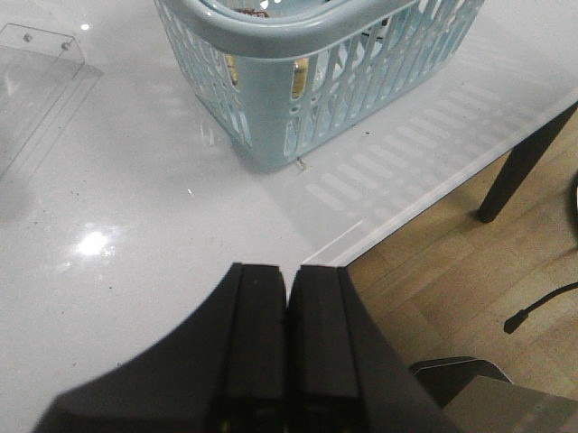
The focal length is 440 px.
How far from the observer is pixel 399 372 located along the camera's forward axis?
76 mm

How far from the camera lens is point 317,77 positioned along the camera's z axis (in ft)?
1.068

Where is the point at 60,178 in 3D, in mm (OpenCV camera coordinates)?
(-209, -17, 406)

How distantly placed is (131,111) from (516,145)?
1.259ft

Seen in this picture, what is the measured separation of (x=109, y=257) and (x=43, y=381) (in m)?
0.099

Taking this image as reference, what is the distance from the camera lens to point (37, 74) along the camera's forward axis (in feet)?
1.543

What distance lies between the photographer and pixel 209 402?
64 mm

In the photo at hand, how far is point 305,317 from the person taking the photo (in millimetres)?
90

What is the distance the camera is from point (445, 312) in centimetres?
113.7

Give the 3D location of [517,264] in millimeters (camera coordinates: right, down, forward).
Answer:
(613, 184, 1205)

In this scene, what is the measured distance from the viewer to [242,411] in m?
0.070

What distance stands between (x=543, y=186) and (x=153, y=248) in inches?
51.08

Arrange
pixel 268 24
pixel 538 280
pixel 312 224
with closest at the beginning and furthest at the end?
pixel 268 24
pixel 312 224
pixel 538 280

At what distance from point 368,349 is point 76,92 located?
1.520 ft

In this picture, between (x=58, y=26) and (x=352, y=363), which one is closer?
(x=352, y=363)

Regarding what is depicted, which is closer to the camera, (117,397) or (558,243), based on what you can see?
(117,397)

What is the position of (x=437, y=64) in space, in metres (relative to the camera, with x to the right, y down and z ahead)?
(0.151, -0.135, 0.454)

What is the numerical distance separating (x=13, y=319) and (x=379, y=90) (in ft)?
1.172

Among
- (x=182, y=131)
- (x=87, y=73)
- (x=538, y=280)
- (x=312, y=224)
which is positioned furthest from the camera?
(x=538, y=280)

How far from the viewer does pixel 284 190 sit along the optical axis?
0.404m

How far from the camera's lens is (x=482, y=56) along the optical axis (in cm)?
49.8

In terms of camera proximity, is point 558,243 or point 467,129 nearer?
point 467,129

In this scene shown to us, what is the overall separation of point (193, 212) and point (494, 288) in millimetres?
1024
